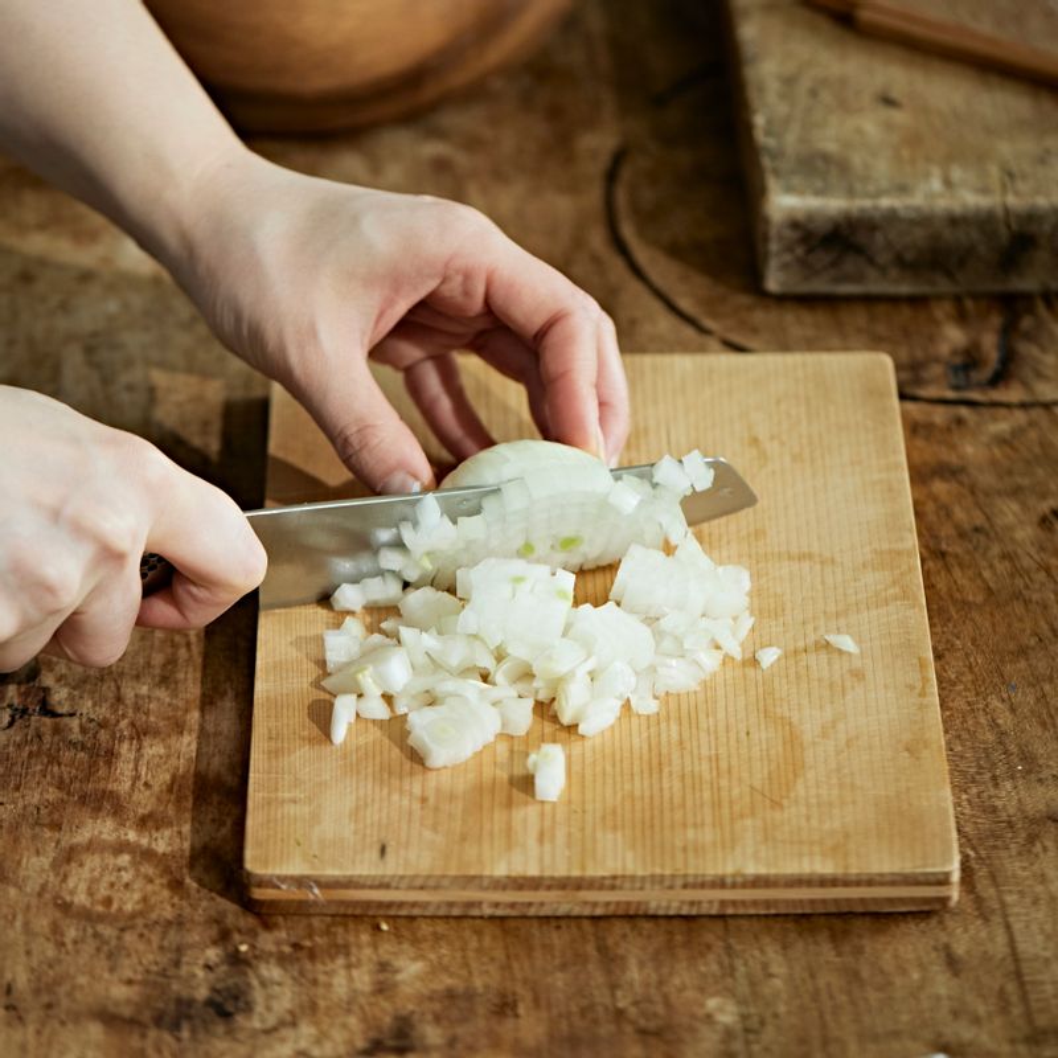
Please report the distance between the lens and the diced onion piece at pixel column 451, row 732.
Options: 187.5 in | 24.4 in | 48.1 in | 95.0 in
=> 24.4 in
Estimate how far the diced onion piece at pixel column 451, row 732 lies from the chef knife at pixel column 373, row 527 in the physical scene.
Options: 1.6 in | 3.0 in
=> 3.0 in
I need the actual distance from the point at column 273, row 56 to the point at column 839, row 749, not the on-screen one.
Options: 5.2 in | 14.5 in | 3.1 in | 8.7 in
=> 14.5 in
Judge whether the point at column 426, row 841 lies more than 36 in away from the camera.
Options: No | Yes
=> No
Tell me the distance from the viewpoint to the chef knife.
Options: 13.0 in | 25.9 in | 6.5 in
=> 25.9 in
